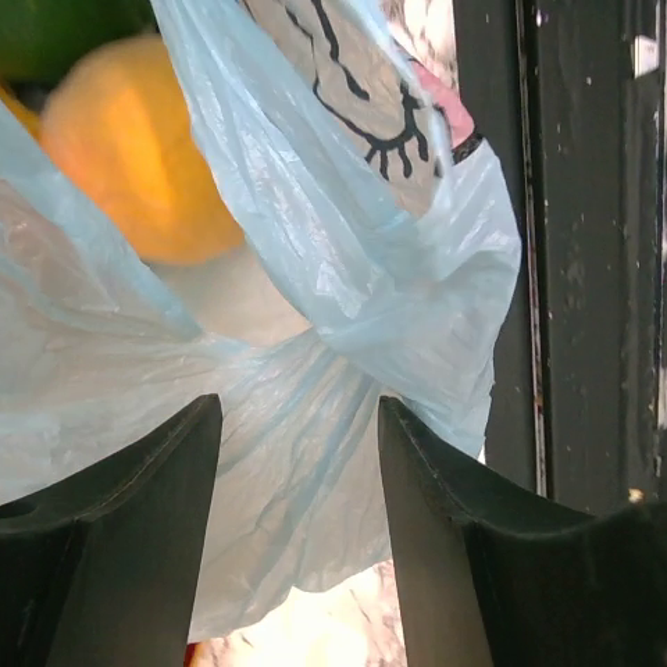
(1) I need the approach-axis distance from the fingertips to the green fruit at (21, 40). (Unit: cm)
Solution: 10.2 cm
(2) I need the approach-axis distance from the fingertips to the bag at (31, 350). (Unit: cm)
Solution: 3.5 cm
(3) How far laterally do the gripper fingers have to travel to be aligned with the bag at (31, 350) (cm)?
Solution: 9.3 cm to the left
(4) What lateral correction lines the TCP up with the green fruit at (21, 40) (cm)?
Solution: 8.9 cm to the left
